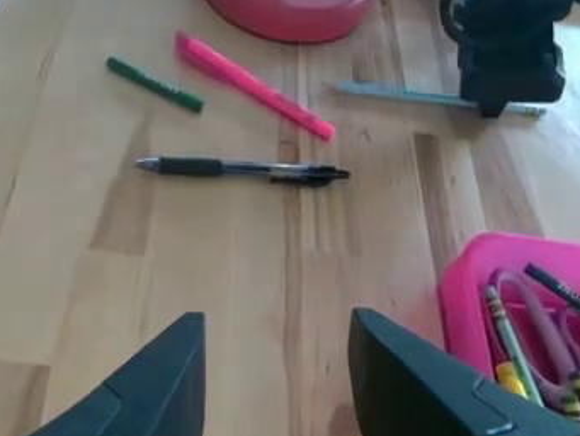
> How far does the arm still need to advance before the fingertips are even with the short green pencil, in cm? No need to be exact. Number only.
29
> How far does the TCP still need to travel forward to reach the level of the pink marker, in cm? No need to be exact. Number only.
31
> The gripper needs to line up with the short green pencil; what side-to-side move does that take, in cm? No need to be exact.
6 to the left
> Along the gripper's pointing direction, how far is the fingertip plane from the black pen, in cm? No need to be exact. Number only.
25
